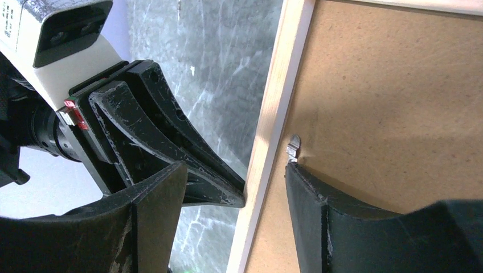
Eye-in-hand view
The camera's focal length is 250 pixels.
sensor-to-plain brown fibreboard backing board at (384, 118) distance: 0.10 m
the plain brown fibreboard backing board at (384, 118) left or right of hand: right
